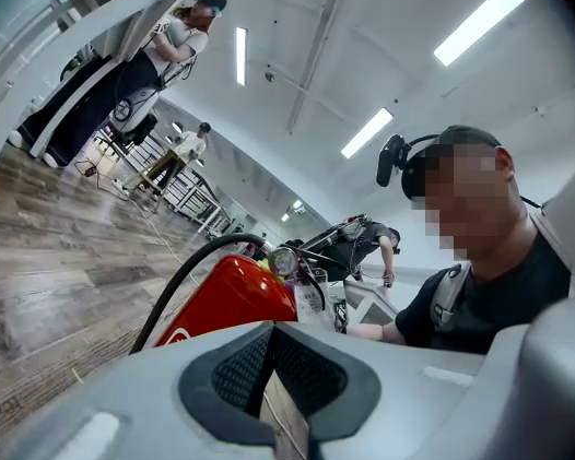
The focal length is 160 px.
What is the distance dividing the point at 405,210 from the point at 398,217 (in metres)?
0.189

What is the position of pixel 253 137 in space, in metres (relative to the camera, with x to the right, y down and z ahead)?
(-0.851, -2.437, 3.966)

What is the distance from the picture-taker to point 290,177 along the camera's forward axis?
156.50 inches

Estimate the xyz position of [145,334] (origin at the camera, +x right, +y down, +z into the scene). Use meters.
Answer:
(-0.202, 0.151, 0.161)

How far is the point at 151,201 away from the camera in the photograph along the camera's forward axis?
1.945 m

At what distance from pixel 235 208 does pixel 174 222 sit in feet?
9.543

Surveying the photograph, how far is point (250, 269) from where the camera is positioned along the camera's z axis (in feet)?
0.628

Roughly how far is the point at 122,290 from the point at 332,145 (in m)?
4.131

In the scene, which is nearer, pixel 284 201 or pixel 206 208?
pixel 206 208

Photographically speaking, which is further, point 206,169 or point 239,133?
point 206,169

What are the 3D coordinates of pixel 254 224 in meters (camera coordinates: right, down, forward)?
(-1.038, -0.179, 5.090)

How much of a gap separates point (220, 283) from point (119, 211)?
4.475 ft

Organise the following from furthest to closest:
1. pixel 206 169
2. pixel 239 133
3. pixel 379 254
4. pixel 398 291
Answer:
pixel 206 169 → pixel 239 133 → pixel 379 254 → pixel 398 291

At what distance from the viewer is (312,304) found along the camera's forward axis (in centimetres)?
21.5

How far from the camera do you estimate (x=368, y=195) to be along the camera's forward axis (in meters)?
3.846

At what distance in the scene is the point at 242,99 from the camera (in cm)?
370.5

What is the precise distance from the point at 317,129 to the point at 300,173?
110.9 cm

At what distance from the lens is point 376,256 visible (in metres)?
2.628

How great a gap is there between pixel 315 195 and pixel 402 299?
2.956 m

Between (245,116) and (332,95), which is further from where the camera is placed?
(245,116)

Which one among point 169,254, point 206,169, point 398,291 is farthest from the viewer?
point 206,169

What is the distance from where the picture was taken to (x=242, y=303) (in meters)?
0.166

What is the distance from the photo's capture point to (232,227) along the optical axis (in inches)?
193.58
